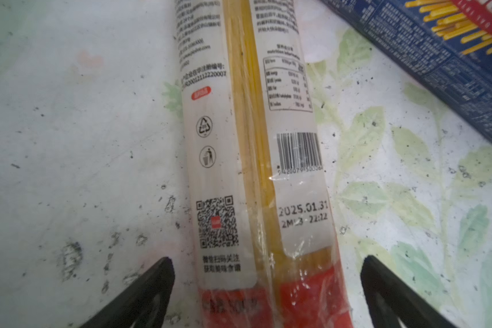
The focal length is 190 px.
Where's the Barilla box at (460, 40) relative to the claw, left or right? Answer: Right.
Relative to the claw's center line in the wrist camera, how far up or down is the Barilla box? No need to be exact. Answer: 10 centimeters up.
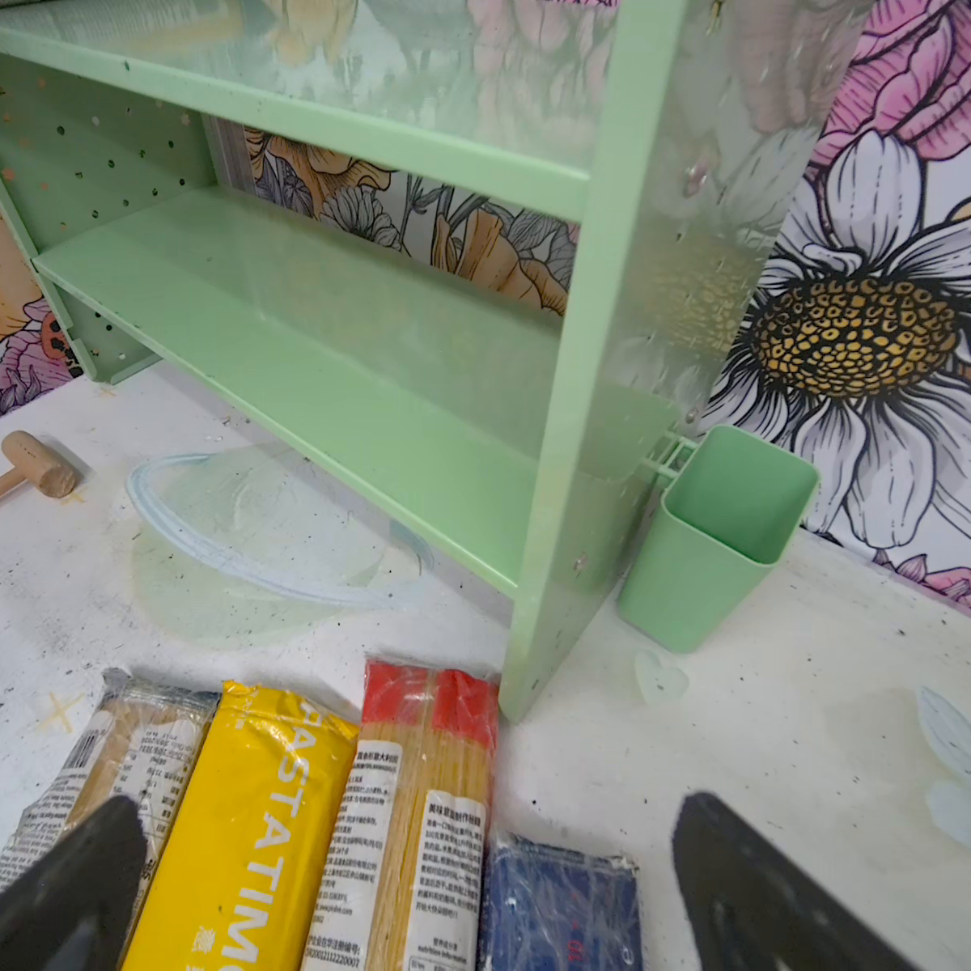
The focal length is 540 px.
Where's the yellow bag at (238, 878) relative to the claw, left or right? Answer: Left.
Relative to the claw's center line in the wrist camera, how far up or down is the yellow bag? No need to be exact. Answer: 17 centimeters down.
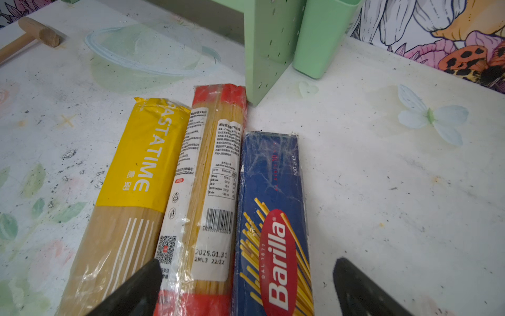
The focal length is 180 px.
Where's the Barilla box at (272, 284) relative to the claw, left or right? Answer: Right.
Relative to the claw's center line in the wrist camera, how far up or down is the Barilla box? No need to be exact. Answer: 6 centimeters down.
